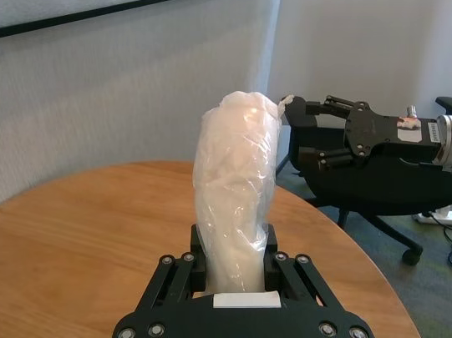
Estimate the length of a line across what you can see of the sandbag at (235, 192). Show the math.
Real span: about 3.9 cm
Edges: (193, 188), (272, 196)
Span in the image = sqrt((272 - 193)^2 + (196 - 188)^2) = 79 px
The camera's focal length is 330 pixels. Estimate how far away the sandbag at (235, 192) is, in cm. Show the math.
Distance = focal length * real span / span in the image = 330 * 3.9 / 79 = 16.3 cm
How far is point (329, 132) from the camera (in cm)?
124.6
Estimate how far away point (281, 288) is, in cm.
13.8
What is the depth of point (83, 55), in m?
0.55
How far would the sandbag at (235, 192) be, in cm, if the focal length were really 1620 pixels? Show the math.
Distance = focal length * real span / span in the image = 1620 * 3.9 / 79 = 80.0 cm
